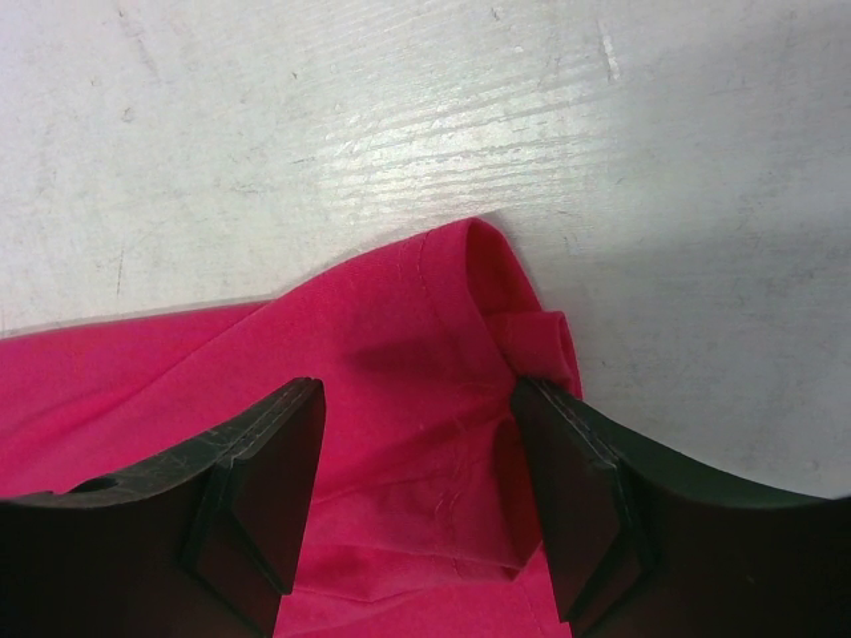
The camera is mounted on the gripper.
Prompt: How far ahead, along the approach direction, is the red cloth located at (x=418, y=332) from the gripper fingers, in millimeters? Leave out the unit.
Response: 10

